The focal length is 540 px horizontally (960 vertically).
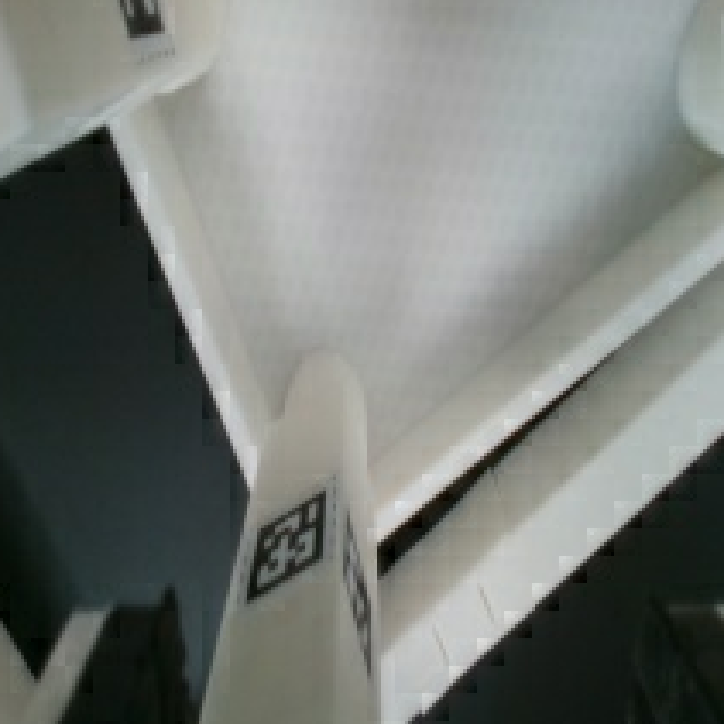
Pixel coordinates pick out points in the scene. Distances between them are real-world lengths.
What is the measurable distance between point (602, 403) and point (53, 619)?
0.238 metres

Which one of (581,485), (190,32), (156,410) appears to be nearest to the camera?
(190,32)

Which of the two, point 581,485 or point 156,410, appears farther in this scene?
point 156,410

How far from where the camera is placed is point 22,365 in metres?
0.220

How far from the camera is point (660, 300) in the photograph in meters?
0.193

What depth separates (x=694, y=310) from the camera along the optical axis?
199mm

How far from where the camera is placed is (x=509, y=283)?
204mm

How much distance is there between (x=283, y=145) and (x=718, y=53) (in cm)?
14.9

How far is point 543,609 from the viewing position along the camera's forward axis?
0.241 m

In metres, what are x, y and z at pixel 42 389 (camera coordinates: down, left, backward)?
(0.006, 0.128, -0.222)

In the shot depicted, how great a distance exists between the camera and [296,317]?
173mm

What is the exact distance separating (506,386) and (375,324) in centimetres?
5.3

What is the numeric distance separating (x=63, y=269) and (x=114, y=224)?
2.3cm

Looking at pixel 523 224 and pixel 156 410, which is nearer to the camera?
pixel 523 224

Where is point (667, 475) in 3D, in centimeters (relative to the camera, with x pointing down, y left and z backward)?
(2.3, -11.0, -19.4)

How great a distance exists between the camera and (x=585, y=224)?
20.0 cm

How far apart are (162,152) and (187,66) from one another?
2.2 centimetres

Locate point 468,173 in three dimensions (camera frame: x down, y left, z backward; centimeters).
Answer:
(-3.9, -3.9, -19.6)

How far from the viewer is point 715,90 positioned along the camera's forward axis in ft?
0.596

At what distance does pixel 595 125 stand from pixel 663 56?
0.086 ft

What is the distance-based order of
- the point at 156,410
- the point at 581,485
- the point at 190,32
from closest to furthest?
the point at 190,32 → the point at 581,485 → the point at 156,410

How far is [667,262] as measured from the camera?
0.193 m

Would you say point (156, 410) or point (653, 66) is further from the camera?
point (156, 410)
